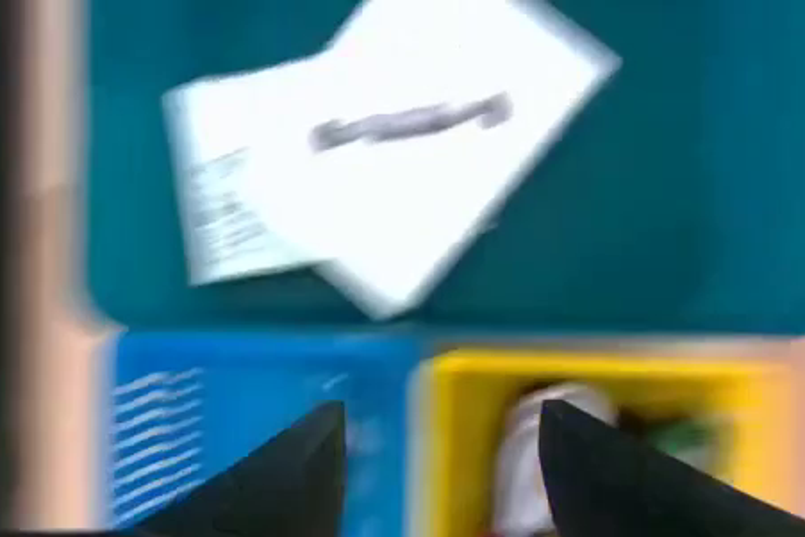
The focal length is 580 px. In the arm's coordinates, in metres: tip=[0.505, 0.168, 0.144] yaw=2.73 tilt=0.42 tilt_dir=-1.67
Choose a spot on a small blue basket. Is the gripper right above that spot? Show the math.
Small blue basket: pixel (209, 389)
Spot straight below the gripper: (461, 396)
Error right in the picture ≈ -0.112 m
Error up in the picture ≈ -0.001 m
Picture right, in the arm's axes = (cos(yaw), sin(yaw)) = (cos(2.73), sin(2.73)) = (-0.916, 0.400)
Picture up, in the arm's axes = (-sin(yaw), cos(yaw)) = (-0.400, -0.916)
Move = error right · picture right + error up · picture up = -0.112 · (-0.916, 0.400) + (-0.001) · (-0.400, -0.916) = (0.103, -0.044) m
New position = tip + move = (0.505, 0.168) + (0.103, -0.044) = (0.608, 0.124) m
Length of the move = √(0.103² + (-0.044)²) = 0.112 m
Lined up (within 0.02 m)? 0.112 ≥ 0.02, so no
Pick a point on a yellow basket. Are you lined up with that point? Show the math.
Yellow basket: pixel (481, 377)
Spot straight below the gripper: (461, 396)
Error right in the picture ≈ 0.006 m
Error up in the picture ≈ 0.006 m
Picture right, in the arm's axes = (cos(yaw), sin(yaw)) = (cos(2.73), sin(2.73)) = (-0.916, 0.400)
Picture up, in the arm's axes = (-sin(yaw), cos(yaw)) = (-0.400, -0.916)
Move = error right · picture right + error up · picture up = 0.006 · (-0.916, 0.400) + 0.006 · (-0.400, -0.916) = (-0.008, -0.003) m
New position = tip + move = (0.505, 0.168) + (-0.008, -0.003) = (0.497, 0.165) m
Length of the move = √((-0.008)² + (-0.003)²) = 0.009 m
Lined up (within 0.02 m)? 0.009 < 0.02, so yes
